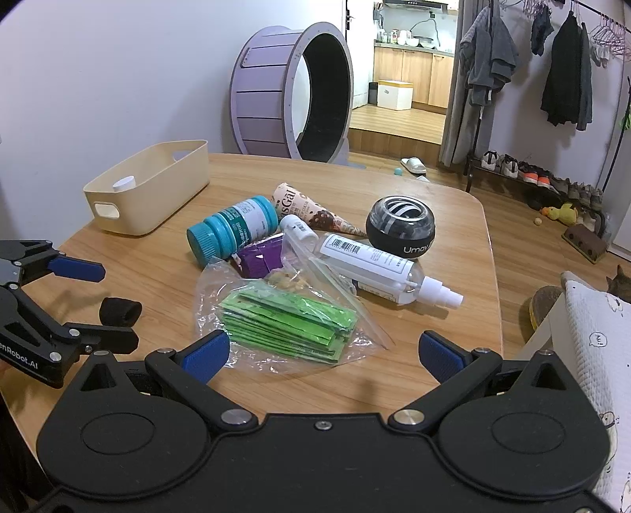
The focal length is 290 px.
Input: Which of these is closer to the viewer: pixel (419, 21) or pixel (77, 188)? Reply in plain English.
Output: Pixel (77, 188) is nearer the lens.
Input: Which of these is closer to the viewer: pixel (385, 38) or pixel (262, 289)? Reply in plain English.
Output: Pixel (262, 289) is nearer the lens.
Input: Which of these is closer to the viewer: pixel (308, 24) or pixel (434, 22)? Reply in plain English.
Output: Pixel (308, 24) is nearer the lens.
Input: Pixel (457, 55) — depth? Reply in plain English.
Output: I'd estimate 136 cm.
Input: What distance separates pixel (262, 289) from pixel (308, 24)? Reply in plain English.
Output: Straight line: 208 cm.
Input: Estimate the real-world distance between pixel (385, 38) and pixel (77, 188). Reply in plain English.
Output: Close to 351 cm.
Input: what is distance between pixel (457, 55) and pixel (419, 21)
Reply in plain English.
Output: Approximately 219 cm.
